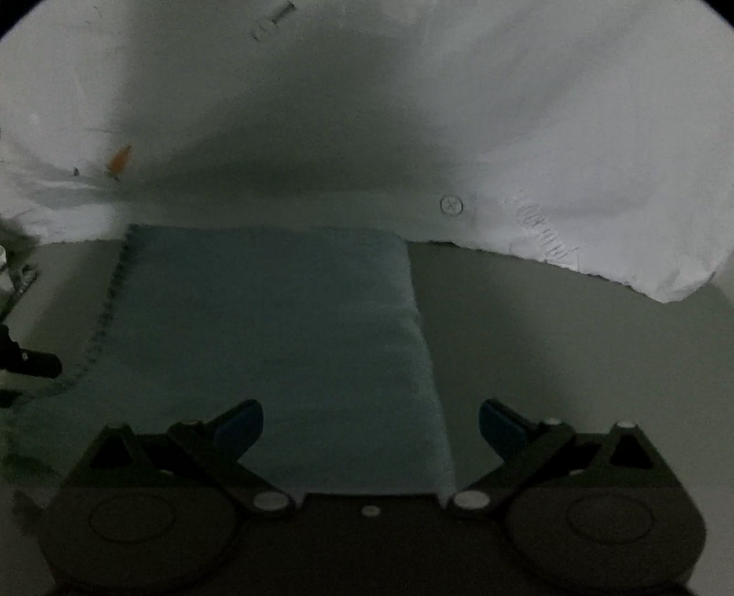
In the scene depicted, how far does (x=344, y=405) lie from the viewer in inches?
10.44

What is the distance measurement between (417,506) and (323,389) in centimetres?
22.8

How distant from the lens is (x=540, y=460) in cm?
6.8

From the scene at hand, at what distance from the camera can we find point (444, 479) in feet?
0.727

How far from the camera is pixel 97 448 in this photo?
0.062 meters

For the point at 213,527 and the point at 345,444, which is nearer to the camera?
the point at 213,527

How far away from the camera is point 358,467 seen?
229 millimetres

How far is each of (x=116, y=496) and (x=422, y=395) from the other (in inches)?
9.61

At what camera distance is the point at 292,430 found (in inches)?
9.79

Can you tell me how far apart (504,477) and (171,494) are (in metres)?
0.068

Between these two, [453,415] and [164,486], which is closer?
[164,486]

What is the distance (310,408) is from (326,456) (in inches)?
1.74

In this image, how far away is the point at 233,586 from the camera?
1.31 inches

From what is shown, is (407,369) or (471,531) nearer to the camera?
(471,531)

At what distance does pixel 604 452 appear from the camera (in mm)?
65

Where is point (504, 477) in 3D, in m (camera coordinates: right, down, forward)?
(0.028, 0.034, 0.063)

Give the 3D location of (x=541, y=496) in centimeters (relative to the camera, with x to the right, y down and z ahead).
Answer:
(3.2, 3.4, 5.2)
